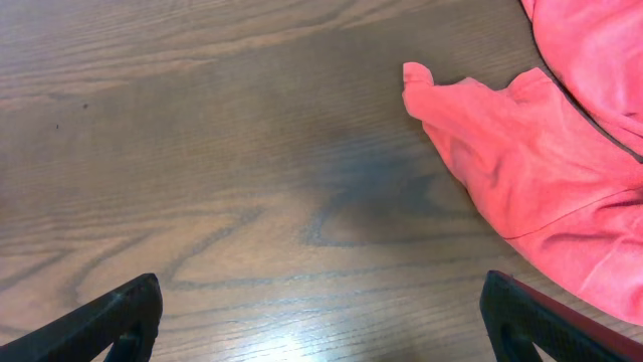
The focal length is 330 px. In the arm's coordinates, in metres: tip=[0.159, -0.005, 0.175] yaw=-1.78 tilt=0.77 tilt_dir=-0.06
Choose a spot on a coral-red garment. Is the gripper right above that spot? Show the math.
Coral-red garment: pixel (553, 181)
Where the gripper would land: (350, 294)
Error right in the image ≈ 0.167 m
Error up in the image ≈ 0.089 m
Image right, in the arm's axes = (cos(yaw), sin(yaw)) = (cos(-1.78), sin(-1.78)) = (-0.208, -0.978)
Image up, in the arm's axes = (-sin(yaw), cos(yaw)) = (0.978, -0.208)
Move = error right × image right + error up × image up = 0.167 × (-0.208, -0.978) + 0.089 × (0.978, -0.208) = (0.052, -0.182) m
Target = tip + move = (0.159, -0.005) + (0.052, -0.182) = (0.211, -0.187) m
Distance to move = √(0.052² + (-0.182)²) = 0.189 m
Lined up (within 0.02 m)? 0.189 ≥ 0.02, so no
